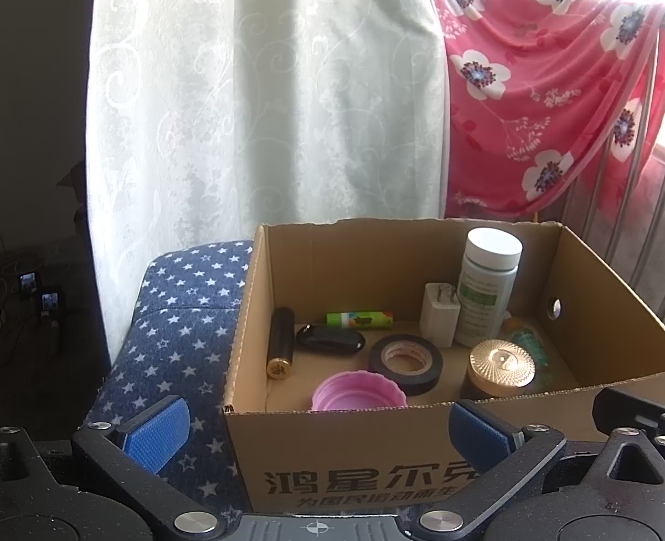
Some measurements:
Give me the depth of the pink lid at 358,391. Use a full sentence.

The pink lid at 358,391 appears at a camera distance of 314 millimeters.

Let me know the depth of the spot at pixel 52,20. Use a full sentence.

Looking through the camera, the spot at pixel 52,20 is about 1420 millimeters away.

How far is the white-capped bottle at 487,286 from me, looking through this camera? Use a full sentence.

The camera is separated from the white-capped bottle at 487,286 by 336 millimeters.

how far past the cardboard box at 346,471 is the white patterned curtain at 263,106, depth-wise
Use a full sentence.

The extra depth of the white patterned curtain at 263,106 over the cardboard box at 346,471 is 594 millimeters.

Taking the spot at pixel 372,26 as the closer one, how much farther is the red floral cloth at 540,106? Use a full sentence.

The red floral cloth at 540,106 is farther from the camera than the spot at pixel 372,26 by 262 millimeters.

